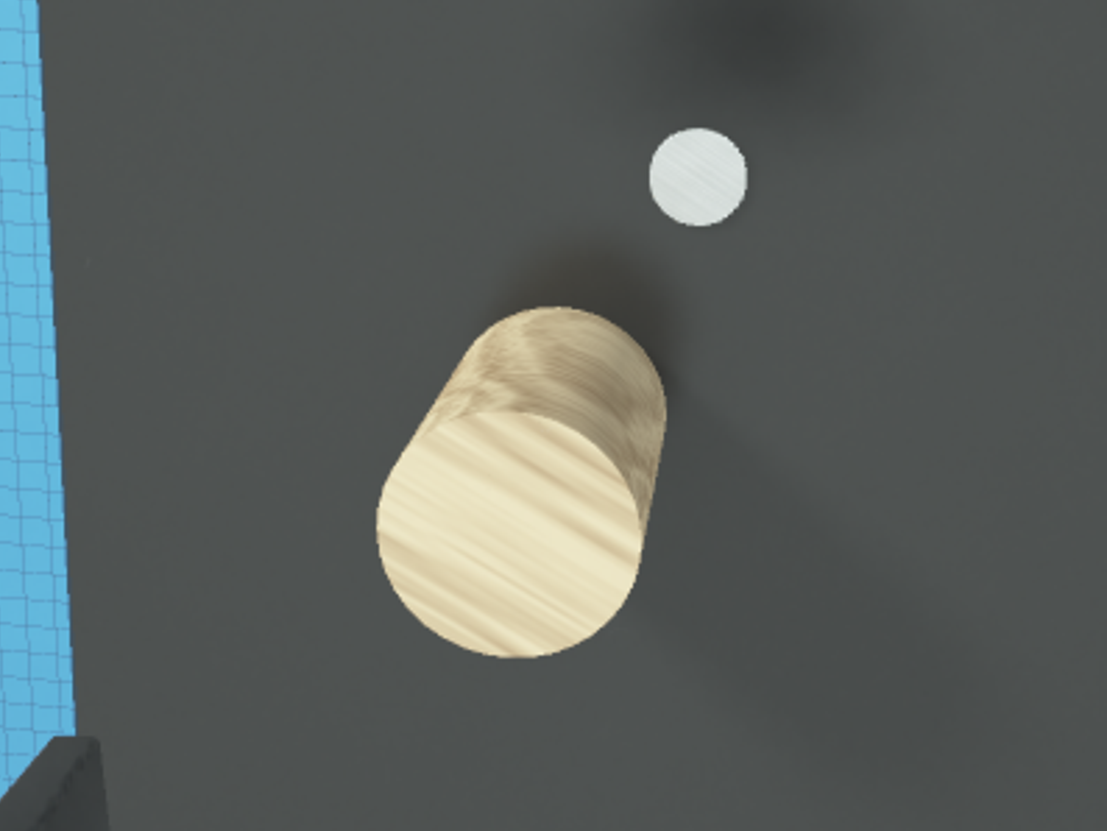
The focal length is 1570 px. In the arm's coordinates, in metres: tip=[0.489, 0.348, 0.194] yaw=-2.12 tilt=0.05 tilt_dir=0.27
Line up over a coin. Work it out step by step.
Coin: at (698, 177)
Spot straight below the gripper: (731, 207)
Offset right in the image: about -0.008 m
Offset up in the image: about 0.007 m
Image right, in the arm's axes = (cos(yaw), sin(yaw)) = (cos(-2.12), sin(-2.12)) = (-0.522, -0.853)
Image up, in the arm's axes = (-sin(yaw), cos(yaw)) = (0.853, -0.522)
Move = offset right * image right + offset up * image up = -0.008 * (-0.522, -0.853) + 0.007 * (0.853, -0.522) = (0.010, 0.003) m
New position = tip + move = (0.489, 0.348) + (0.010, 0.003) = (0.499, 0.351) m
Length of the move = sqrt(0.010^2 + 0.003^2) = 0.010 m
Lined up already (within 0.02 m)? 0.010 < 0.02, so yes
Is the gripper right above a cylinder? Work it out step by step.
Cylinder: at (528, 486)
Spot straight below the gripper: (731, 207)
Offset right in the image: about -0.040 m
Offset up in the image: about -0.044 m
Image right, in the arm's axes = (cos(yaw), sin(yaw)) = (cos(-2.12), sin(-2.12)) = (-0.522, -0.853)
Image up, in the arm's axes = (-sin(yaw), cos(yaw)) = (0.853, -0.522)
Move = offset right * image right + offset up * image up = -0.040 * (-0.522, -0.853) + (-0.044) * (0.853, -0.522) = (-0.017, 0.057) m
New position = tip + move = (0.489, 0.348) + (-0.017, 0.057) = (0.472, 0.405) m
Length of the move = sqrt((-0.017)^2 + 0.057^2) = 0.059 m
Lined up (within 0.02 m)? 0.059 >= 0.02, so no
